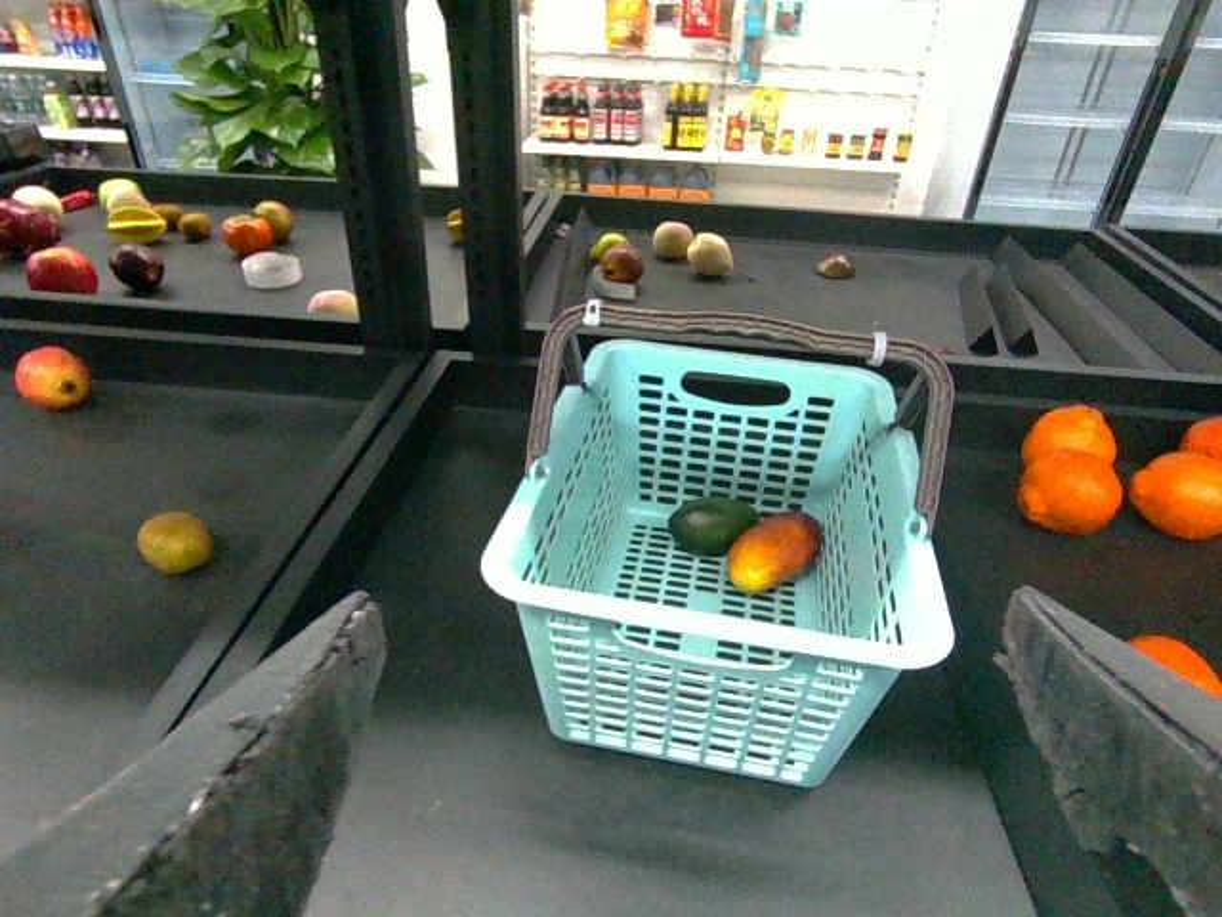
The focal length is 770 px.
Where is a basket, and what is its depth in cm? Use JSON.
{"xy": [663, 663], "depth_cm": 49.5}
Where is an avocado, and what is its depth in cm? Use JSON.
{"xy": [707, 524], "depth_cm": 75.9}
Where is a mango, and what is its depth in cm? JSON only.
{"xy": [778, 549], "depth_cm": 72.4}
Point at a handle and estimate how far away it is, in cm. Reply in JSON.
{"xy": [558, 352], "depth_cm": 56.2}
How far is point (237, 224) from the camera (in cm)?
147.5
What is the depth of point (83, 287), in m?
1.260
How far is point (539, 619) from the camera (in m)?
0.490
